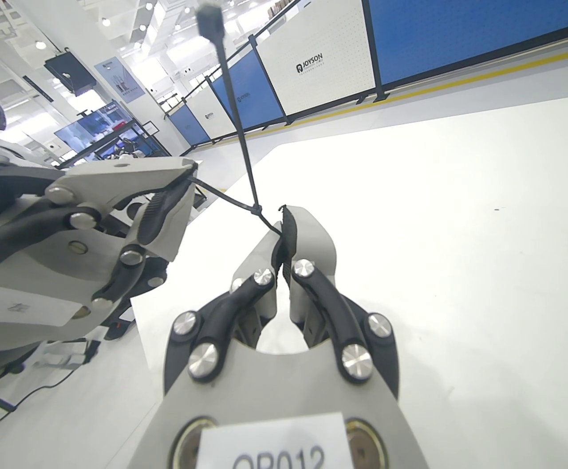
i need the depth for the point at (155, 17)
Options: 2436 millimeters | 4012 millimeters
4012 millimeters
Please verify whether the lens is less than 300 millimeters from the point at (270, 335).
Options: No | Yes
Yes
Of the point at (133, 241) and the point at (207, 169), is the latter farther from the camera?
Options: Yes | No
Yes
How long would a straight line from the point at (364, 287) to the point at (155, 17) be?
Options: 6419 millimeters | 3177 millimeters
6419 millimeters
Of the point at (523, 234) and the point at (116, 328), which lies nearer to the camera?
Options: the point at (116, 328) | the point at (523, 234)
the point at (523, 234)
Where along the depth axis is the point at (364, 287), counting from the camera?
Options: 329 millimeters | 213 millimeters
213 millimeters
